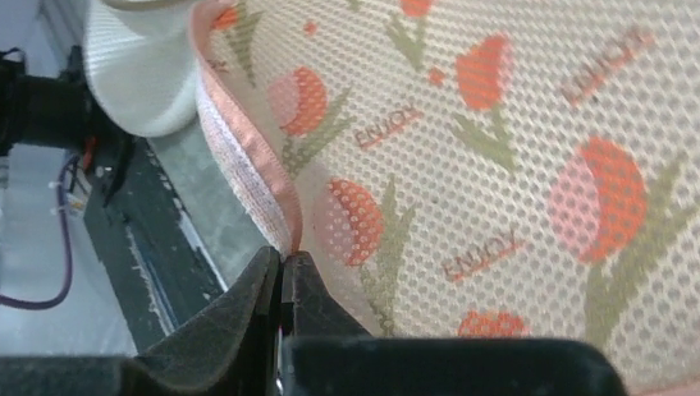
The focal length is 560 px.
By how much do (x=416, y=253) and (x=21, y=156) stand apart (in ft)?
2.305

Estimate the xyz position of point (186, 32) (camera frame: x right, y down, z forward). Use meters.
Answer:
(-0.102, -0.103, 0.338)

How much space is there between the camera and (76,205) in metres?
0.523

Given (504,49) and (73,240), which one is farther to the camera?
(73,240)

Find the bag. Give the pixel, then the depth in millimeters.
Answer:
(549, 116), 171 millimeters

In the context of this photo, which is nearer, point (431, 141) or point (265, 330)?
point (265, 330)

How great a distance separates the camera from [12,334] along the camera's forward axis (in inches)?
26.80

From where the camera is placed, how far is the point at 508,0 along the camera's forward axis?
18.5 cm

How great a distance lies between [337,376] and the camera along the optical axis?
3.2 centimetres

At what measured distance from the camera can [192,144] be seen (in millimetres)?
373

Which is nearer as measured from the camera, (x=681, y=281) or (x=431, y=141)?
(x=681, y=281)

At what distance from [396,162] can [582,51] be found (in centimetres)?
6.6

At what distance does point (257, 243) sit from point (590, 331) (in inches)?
7.72

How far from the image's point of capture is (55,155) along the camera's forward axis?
596 millimetres

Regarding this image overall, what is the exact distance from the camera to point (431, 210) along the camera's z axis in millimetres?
183

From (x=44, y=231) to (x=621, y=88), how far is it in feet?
2.034

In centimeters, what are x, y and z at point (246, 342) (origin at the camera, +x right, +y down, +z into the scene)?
(-1.5, 2.1, 8.1)

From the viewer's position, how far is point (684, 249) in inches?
5.76
